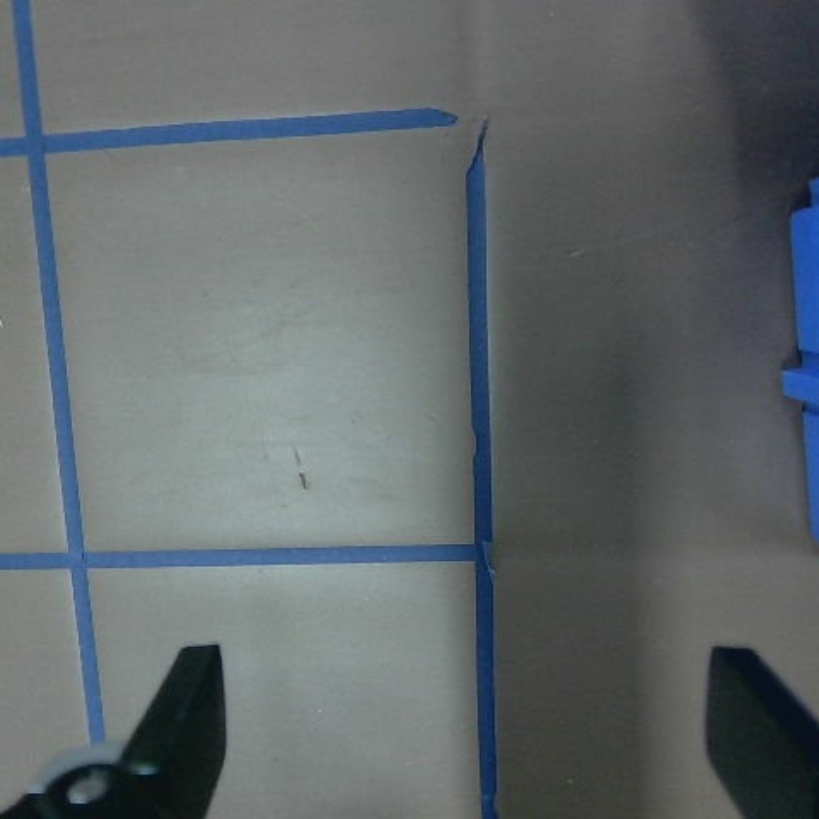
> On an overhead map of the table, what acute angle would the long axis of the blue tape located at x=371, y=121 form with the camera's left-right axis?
Approximately 2°
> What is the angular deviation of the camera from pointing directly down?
Approximately 9°
